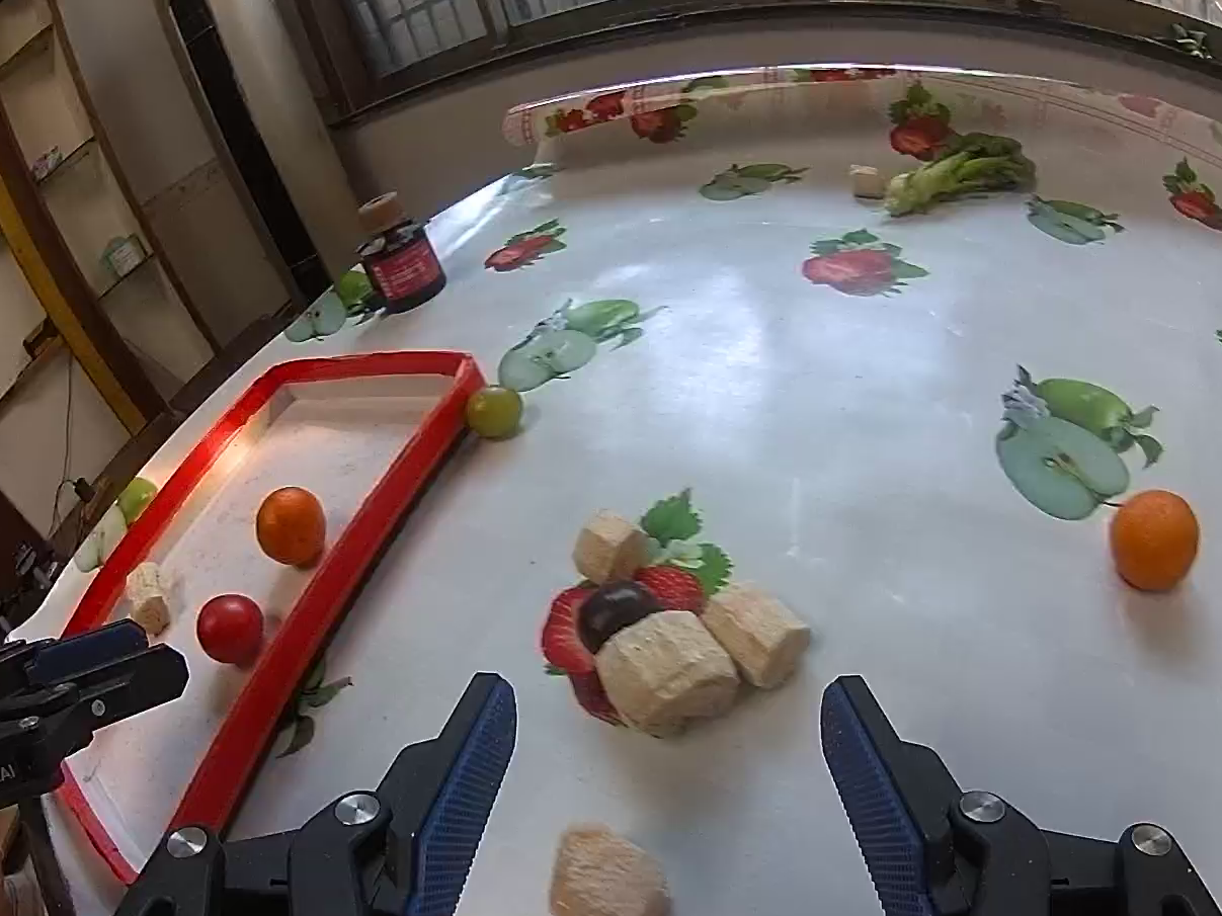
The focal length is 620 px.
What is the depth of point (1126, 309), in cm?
26.8
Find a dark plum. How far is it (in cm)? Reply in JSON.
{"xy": [619, 613], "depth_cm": 19.0}
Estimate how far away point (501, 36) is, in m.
1.296
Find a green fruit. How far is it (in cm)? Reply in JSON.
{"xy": [494, 413], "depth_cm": 28.7}
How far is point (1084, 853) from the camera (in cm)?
6.5
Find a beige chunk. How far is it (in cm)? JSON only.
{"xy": [608, 882], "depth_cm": 13.0}
